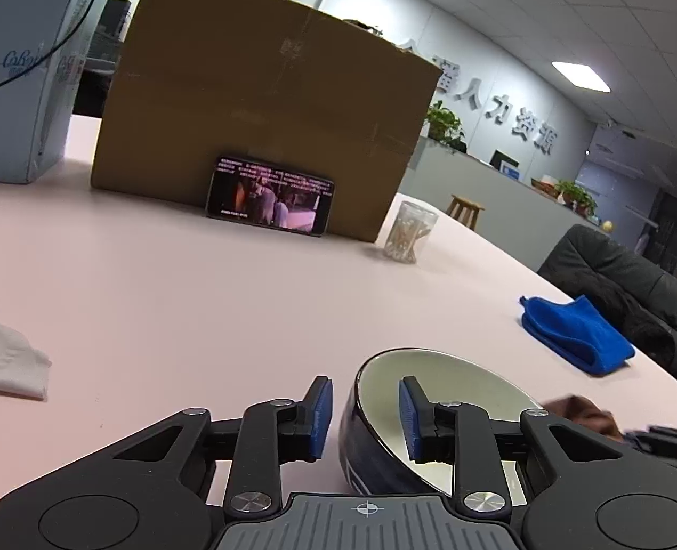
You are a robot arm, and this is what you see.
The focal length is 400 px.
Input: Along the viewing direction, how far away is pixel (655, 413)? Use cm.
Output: 36.4 centimeters.
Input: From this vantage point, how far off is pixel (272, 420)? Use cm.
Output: 9.2 centimeters.
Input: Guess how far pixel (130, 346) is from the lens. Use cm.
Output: 21.5 centimeters.
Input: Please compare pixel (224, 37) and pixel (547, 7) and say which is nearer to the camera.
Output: Pixel (224, 37).
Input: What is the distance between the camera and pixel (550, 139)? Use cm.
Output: 511.2 centimeters.
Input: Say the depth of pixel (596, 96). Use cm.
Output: 408.0 centimeters.
